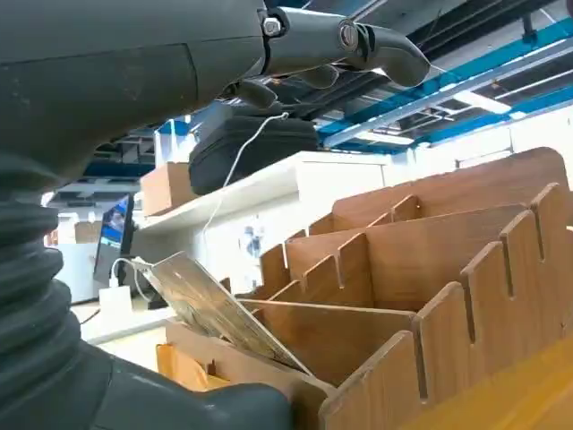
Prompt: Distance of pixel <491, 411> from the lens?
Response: 12.1 cm

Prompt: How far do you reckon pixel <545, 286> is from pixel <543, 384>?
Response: 3.8 cm

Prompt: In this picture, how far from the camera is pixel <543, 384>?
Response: 13.5 cm

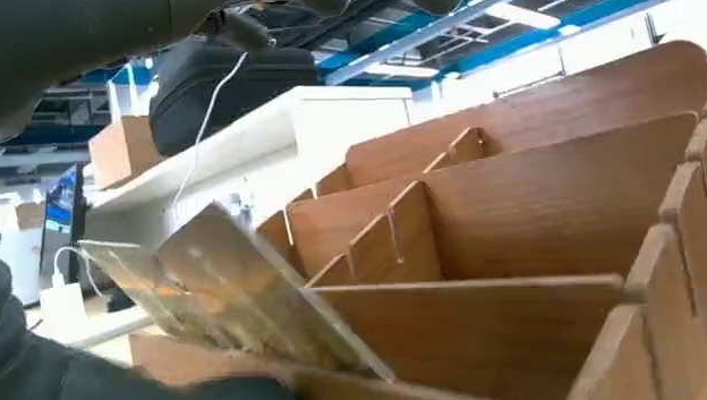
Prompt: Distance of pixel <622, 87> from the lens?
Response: 17.7 cm

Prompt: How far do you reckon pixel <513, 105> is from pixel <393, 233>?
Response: 7.9 cm

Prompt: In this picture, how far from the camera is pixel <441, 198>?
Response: 19.1 cm

